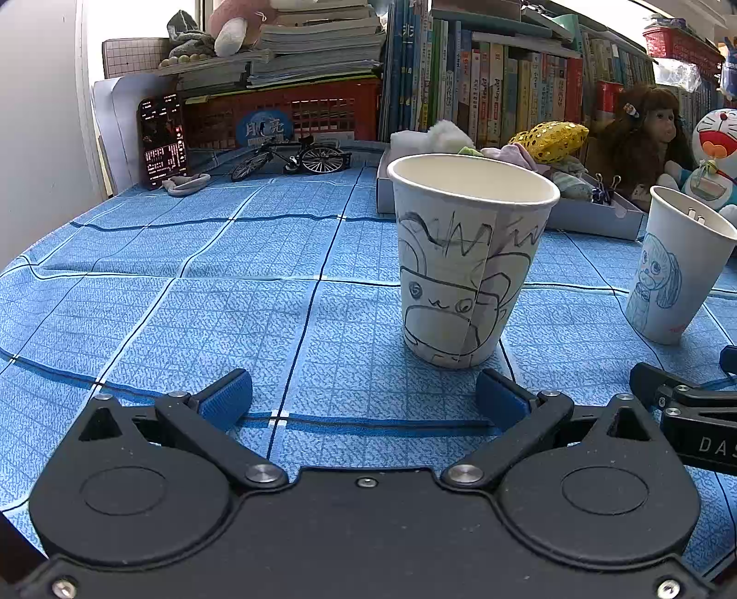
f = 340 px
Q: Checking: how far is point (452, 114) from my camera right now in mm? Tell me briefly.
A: In camera coordinates, point (452, 114) has a depth of 523 mm.
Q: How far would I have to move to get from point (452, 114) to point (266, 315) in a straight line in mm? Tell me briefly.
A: As the crow flies, point (452, 114) to point (266, 315) is 500 mm.
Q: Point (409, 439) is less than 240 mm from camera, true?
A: Yes.
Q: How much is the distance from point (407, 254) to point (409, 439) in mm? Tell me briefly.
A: Straight-line distance, point (407, 254) to point (409, 439): 78 mm.
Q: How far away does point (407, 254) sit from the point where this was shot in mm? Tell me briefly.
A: The distance between the lens and point (407, 254) is 147 mm.
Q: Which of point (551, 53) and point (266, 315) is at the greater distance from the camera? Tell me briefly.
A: Of point (551, 53) and point (266, 315), the one sitting further away is point (551, 53).
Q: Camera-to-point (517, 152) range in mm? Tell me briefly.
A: The estimated depth of point (517, 152) from the camera is 299 mm.
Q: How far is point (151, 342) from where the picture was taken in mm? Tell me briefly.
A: From where the picture was taken, point (151, 342) is about 174 mm away.
